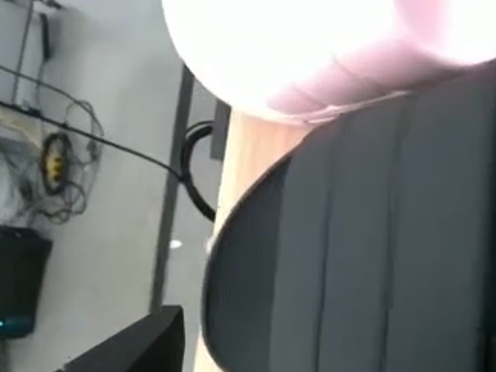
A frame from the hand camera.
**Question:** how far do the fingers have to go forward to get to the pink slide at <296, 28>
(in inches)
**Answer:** around 2.4 inches

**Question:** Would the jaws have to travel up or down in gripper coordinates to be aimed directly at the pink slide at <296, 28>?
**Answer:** up

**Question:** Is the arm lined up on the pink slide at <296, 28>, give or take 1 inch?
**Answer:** no

